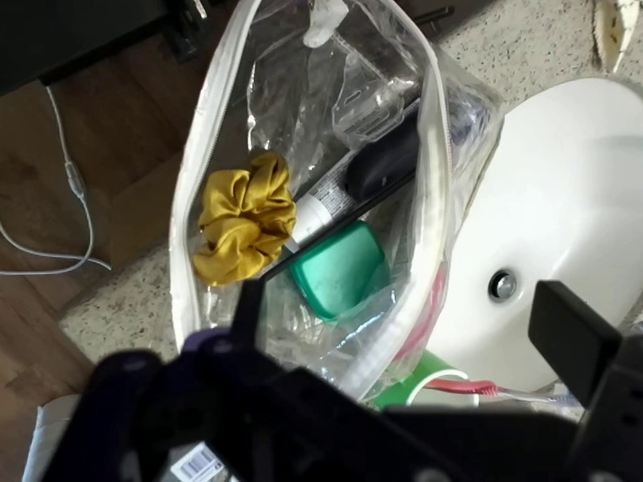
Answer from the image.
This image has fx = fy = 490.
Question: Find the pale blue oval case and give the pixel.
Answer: I can't spot any pale blue oval case.

